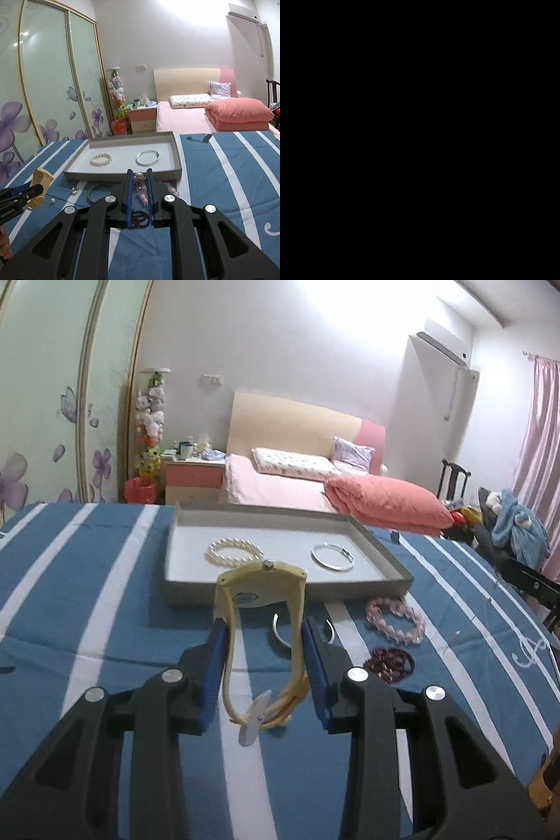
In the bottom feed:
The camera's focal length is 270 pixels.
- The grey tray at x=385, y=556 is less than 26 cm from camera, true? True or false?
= false
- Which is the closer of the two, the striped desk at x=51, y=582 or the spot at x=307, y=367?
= striped desk at x=51, y=582
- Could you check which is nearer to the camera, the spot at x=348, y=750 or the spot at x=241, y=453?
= spot at x=348, y=750
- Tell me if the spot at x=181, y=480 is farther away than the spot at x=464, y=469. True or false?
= false
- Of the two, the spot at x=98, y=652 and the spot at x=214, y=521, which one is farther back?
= spot at x=214, y=521
